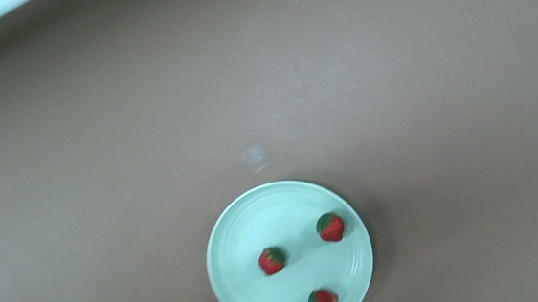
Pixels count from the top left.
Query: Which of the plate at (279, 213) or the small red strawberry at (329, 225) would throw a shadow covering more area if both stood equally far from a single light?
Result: The plate
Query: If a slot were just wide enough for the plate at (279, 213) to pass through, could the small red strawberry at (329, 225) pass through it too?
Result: Yes
